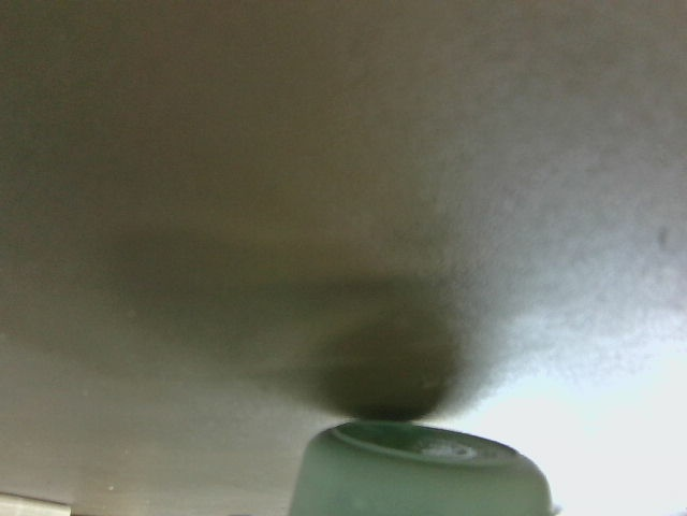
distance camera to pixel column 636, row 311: 3.1 in
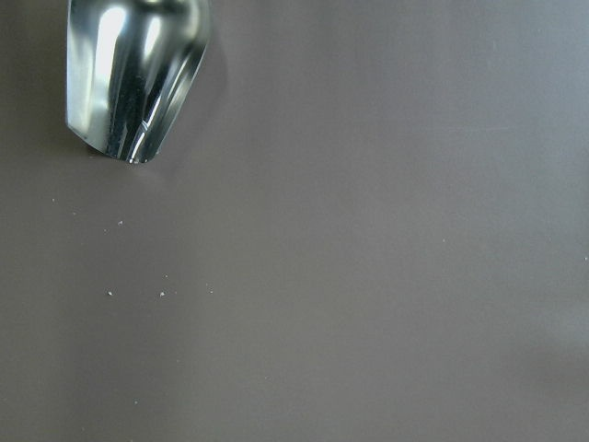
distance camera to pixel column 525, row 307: 13.1 in
